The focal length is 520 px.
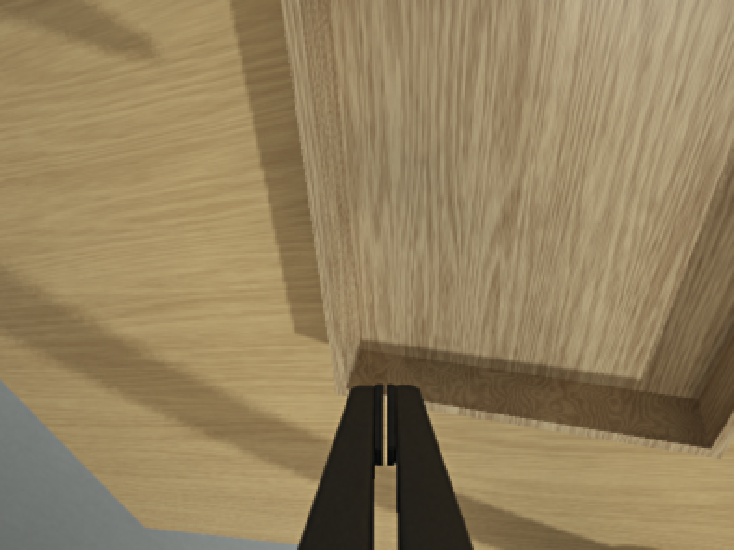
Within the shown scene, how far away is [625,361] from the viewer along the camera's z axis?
0.290 metres

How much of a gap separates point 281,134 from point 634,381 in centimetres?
24.0

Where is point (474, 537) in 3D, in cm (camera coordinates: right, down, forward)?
(9.5, 23.3, 45.2)

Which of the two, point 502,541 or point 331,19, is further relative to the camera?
point 502,541

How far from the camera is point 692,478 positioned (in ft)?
1.103

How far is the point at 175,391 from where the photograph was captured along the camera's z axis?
0.433m

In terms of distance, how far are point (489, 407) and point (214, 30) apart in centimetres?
23.9

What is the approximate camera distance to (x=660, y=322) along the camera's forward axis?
26.9 centimetres

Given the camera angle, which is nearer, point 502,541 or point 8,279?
point 8,279

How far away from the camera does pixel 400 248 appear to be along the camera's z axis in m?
0.285

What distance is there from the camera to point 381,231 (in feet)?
0.923

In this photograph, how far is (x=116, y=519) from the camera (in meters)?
2.363

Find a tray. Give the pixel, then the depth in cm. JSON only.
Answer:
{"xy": [578, 170], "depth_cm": 23.3}

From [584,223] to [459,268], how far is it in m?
0.067

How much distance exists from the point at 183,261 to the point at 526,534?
1.146 ft

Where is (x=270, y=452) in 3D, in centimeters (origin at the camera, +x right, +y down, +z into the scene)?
(-8.4, 15.4, 45.3)

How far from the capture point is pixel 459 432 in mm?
370

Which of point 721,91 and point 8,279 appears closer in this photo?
point 721,91
